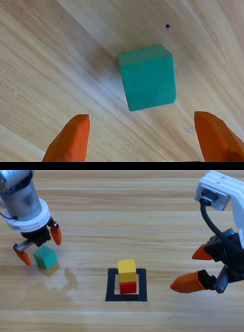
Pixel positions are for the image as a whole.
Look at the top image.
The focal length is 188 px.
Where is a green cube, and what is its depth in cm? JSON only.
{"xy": [147, 77], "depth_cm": 14.2}
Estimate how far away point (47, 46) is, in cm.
16.5
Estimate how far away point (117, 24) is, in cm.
16.0
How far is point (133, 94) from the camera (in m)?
0.15
